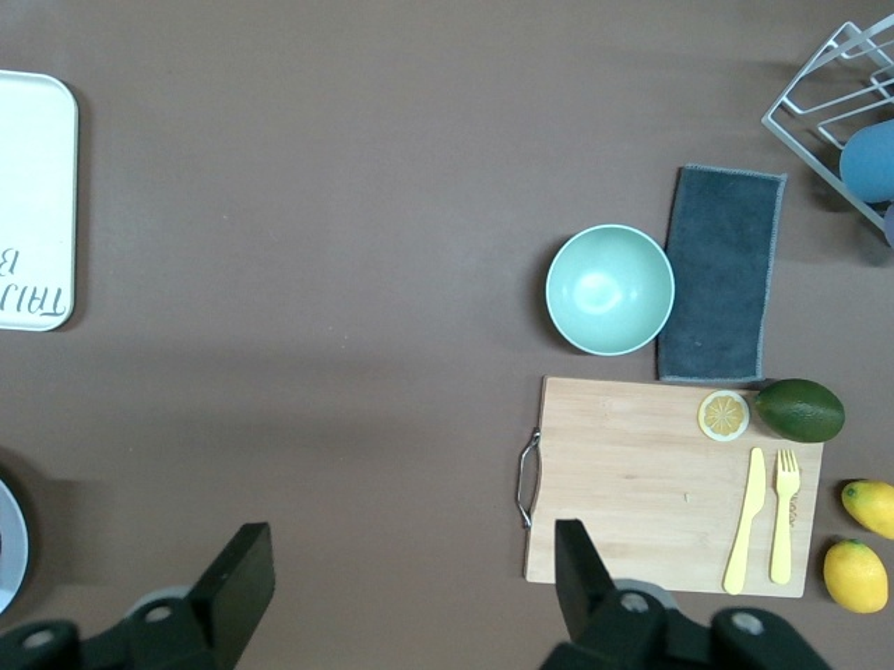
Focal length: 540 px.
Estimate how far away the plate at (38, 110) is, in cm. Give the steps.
Real span ≈ 26.7 cm
Edge pixels: (39, 74), (39, 330)
Apparent span = 330 − 74 = 256 px
Depth = focal length × real span / apparent span = 540 × 26.7 / 256 = 56.3 cm
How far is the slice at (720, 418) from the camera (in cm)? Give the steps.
Real span ≈ 5.8 cm
Edge pixels: (705, 434), (742, 397)
Apparent span = √((742 − 705)² + (434 − 397)²) = 52 px
Depth = focal length × real span / apparent span = 540 × 5.8 / 52 = 60.2 cm
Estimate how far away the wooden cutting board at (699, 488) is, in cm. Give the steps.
Real span ≈ 32.6 cm
Edge pixels: (539, 479), (816, 496)
Apparent span = √((816 − 539)² + (496 − 479)²) = 278 px
Depth = focal length × real span / apparent span = 540 × 32.6 / 278 = 63.3 cm
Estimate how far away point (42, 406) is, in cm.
58.6
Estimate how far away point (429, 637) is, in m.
0.621
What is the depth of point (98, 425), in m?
0.590
